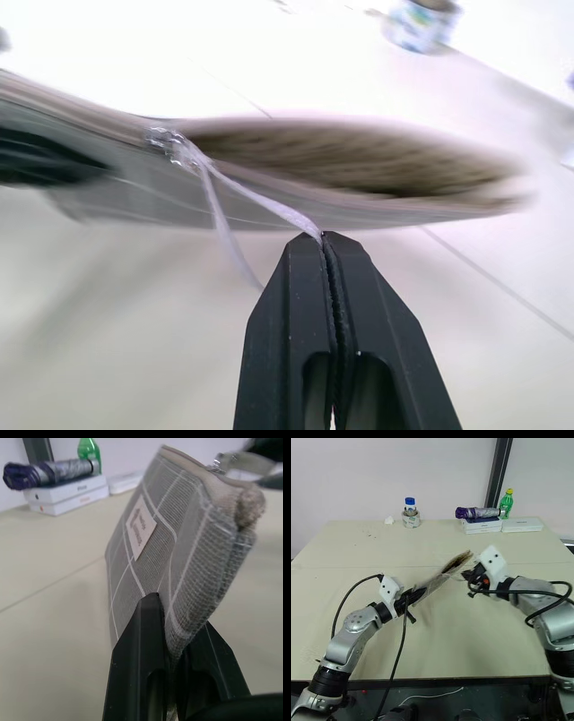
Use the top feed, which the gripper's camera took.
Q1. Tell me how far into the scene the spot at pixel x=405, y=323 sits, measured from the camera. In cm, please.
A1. I'd estimate 6.4 cm.

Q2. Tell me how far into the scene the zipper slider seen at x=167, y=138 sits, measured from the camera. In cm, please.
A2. I'd estimate 9.7 cm.

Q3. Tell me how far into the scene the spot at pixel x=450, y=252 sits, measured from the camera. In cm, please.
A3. I'd estimate 27.9 cm.

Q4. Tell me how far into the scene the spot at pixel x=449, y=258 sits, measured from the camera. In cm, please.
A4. I'd estimate 27.5 cm.

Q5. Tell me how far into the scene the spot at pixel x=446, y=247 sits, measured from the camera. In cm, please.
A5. I'd estimate 28.1 cm.

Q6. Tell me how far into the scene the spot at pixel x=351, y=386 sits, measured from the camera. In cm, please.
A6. I'd estimate 6.1 cm.

